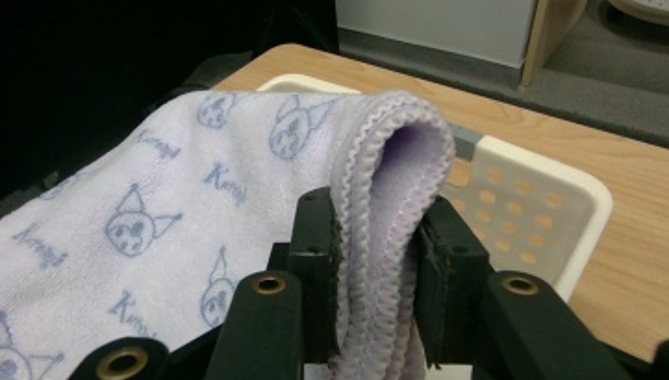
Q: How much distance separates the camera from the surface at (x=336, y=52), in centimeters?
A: 137.5cm
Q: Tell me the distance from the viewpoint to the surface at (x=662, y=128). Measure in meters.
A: 1.089m
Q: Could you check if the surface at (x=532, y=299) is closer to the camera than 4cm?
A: No
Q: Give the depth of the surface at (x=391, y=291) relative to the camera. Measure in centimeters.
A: 9.0cm
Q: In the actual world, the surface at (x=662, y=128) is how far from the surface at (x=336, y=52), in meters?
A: 0.978m
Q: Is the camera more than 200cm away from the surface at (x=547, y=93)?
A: No
